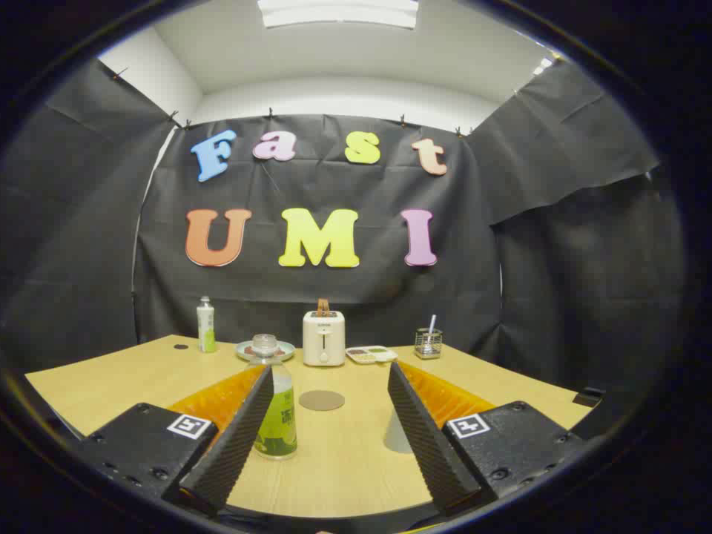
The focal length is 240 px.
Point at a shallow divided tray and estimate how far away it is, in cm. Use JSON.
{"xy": [371, 354], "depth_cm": 70.7}
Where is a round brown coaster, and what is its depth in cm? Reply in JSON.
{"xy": [321, 400], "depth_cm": 40.5}
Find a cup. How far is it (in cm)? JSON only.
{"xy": [397, 434], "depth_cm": 22.9}
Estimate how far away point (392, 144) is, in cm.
107.8
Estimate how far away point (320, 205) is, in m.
1.005
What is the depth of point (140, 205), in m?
0.824
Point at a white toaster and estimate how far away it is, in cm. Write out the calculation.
Location: (323, 337)
Edges: (302, 338), (345, 338)
Span in the image = 345 - 302 = 43 px
Real span ≈ 11.9 cm
Depth = focal length · real span / span in the image = 240 · 11.9 / 43 = 66.4 cm
